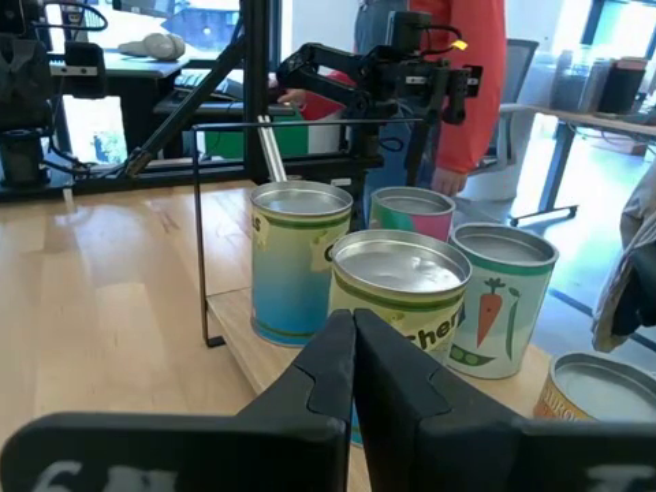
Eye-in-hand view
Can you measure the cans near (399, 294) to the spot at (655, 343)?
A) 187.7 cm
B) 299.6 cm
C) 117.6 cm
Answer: A
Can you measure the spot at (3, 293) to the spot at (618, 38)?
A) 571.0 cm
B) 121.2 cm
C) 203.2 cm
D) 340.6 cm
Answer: D
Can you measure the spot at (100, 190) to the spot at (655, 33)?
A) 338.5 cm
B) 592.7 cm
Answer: A
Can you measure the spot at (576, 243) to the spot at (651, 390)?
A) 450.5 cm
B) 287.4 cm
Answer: B
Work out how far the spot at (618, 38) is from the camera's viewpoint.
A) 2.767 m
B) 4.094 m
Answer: A
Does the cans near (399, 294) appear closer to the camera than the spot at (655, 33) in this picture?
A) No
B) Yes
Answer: B
